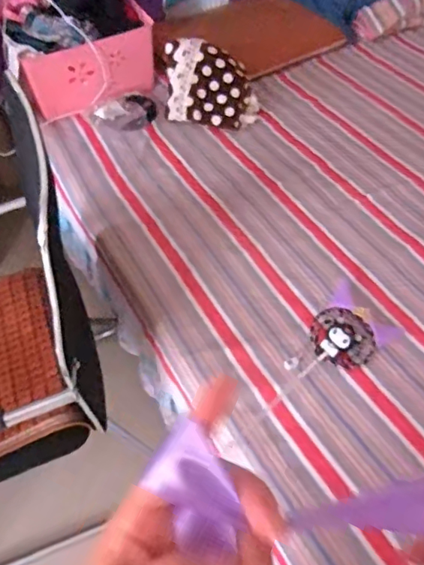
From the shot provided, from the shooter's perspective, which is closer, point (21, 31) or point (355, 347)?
point (355, 347)

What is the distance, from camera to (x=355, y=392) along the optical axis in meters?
0.921

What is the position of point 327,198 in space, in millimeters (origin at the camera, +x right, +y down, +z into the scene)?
(290, -211, 1251)

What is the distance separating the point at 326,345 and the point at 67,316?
540mm

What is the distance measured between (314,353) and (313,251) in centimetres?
26.9

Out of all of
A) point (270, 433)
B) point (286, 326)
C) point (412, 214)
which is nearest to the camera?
point (270, 433)

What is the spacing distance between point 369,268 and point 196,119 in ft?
2.239

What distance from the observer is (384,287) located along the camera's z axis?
1113mm

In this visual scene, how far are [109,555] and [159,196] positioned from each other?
3.752 feet

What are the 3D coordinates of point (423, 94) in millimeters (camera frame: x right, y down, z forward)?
(668, -592, 1552)

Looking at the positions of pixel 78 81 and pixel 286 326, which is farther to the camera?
pixel 78 81

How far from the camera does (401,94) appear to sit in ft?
5.160

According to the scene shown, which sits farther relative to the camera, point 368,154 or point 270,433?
point 368,154

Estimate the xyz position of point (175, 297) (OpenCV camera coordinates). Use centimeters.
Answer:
(-8.0, 3.2, 110.9)

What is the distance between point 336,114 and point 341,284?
26.56 inches

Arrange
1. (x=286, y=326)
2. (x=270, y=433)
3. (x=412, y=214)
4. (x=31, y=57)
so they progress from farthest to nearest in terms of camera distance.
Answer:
1. (x=31, y=57)
2. (x=412, y=214)
3. (x=286, y=326)
4. (x=270, y=433)

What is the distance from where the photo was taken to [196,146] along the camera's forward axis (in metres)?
1.417

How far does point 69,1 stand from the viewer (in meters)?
1.492

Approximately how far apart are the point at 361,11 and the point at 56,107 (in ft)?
3.577

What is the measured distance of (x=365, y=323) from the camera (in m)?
0.998

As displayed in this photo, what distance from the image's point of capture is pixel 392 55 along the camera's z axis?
1670 mm

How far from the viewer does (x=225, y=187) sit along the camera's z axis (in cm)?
132.7

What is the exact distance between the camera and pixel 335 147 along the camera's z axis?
1.353m
